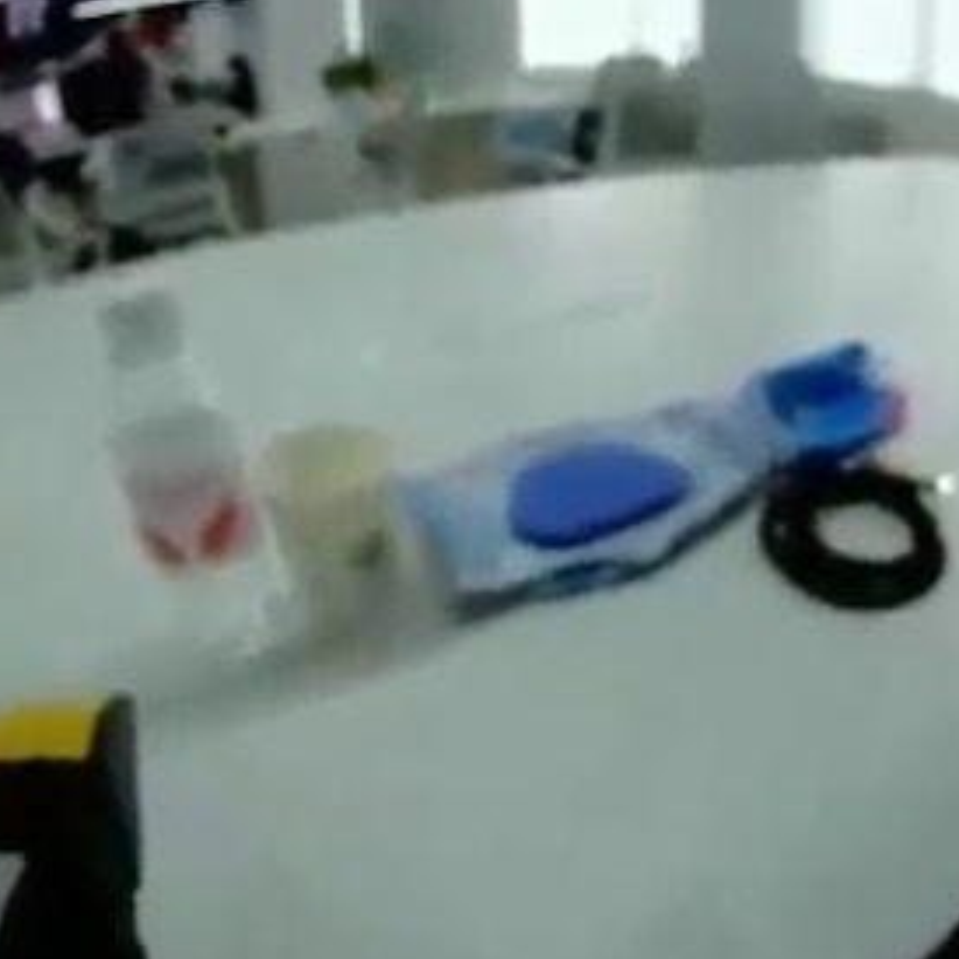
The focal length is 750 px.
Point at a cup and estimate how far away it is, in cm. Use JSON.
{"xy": [323, 474], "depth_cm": 31.8}
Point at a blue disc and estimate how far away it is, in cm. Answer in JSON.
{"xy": [586, 491], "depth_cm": 41.7}
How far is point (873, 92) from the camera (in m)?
2.587
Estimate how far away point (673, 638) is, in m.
0.329
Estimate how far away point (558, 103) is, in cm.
304.9
